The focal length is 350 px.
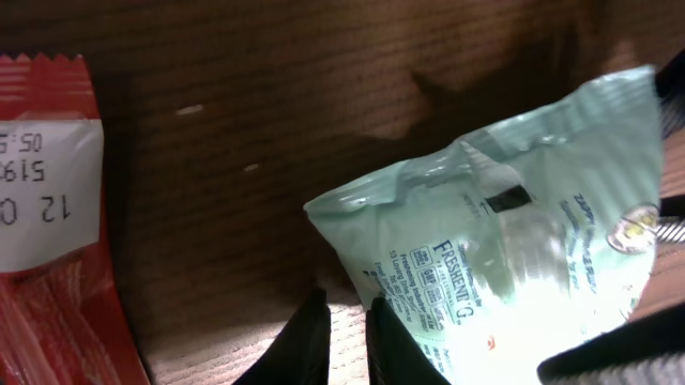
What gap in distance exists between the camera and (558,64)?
0.099 meters

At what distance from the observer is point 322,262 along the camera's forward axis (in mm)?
94

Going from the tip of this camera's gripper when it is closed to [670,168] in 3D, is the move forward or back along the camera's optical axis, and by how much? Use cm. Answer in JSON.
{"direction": "forward", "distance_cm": 3.1}

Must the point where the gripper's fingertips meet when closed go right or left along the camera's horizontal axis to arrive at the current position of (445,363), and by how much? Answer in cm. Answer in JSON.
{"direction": "right", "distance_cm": 2.6}

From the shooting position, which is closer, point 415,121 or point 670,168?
point 415,121

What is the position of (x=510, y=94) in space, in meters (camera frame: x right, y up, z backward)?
(0.046, 0.028, -0.097)

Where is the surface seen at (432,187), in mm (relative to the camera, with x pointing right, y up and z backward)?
(20, 1, -81)

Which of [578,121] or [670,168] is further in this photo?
[670,168]

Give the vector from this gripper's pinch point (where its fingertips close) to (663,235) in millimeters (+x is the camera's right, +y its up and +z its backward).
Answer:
(93, 21, -4)

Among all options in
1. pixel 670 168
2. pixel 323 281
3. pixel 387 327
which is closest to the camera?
pixel 387 327

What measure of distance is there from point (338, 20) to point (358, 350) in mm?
92

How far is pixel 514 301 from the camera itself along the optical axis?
7.9cm

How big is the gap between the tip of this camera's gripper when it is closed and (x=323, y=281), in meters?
0.010

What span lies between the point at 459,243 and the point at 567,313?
0.108ft

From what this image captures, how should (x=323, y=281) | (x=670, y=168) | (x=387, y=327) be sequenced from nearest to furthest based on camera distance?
1. (x=387, y=327)
2. (x=323, y=281)
3. (x=670, y=168)

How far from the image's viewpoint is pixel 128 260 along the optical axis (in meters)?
0.079

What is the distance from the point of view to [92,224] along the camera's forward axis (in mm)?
65

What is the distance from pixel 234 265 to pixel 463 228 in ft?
0.183

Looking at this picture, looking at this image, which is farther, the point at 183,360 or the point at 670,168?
the point at 670,168

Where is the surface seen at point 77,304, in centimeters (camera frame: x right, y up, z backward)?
(-5.2, -2.2, -6.7)

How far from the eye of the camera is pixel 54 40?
64 mm

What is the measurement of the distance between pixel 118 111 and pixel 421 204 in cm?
6.7

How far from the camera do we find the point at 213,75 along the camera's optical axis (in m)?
0.073

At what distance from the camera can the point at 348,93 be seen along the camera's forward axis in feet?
0.273

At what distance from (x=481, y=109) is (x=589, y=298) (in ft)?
0.178

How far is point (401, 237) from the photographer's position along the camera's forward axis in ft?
0.258
